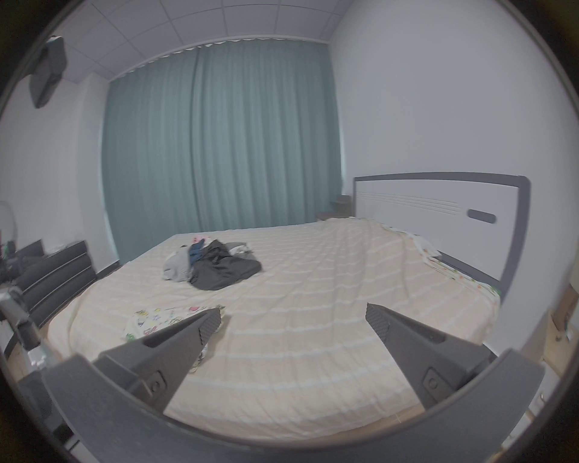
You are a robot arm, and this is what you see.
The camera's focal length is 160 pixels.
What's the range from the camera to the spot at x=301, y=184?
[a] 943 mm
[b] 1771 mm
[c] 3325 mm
[b] 1771 mm
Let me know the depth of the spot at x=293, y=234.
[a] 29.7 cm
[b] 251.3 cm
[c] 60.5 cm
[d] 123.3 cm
[d] 123.3 cm
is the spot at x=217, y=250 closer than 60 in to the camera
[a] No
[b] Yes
[b] Yes
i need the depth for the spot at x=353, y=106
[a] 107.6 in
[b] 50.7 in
[b] 50.7 in
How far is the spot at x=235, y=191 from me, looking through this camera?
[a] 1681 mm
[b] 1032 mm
[a] 1681 mm
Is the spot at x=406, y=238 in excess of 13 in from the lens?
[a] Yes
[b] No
[a] Yes
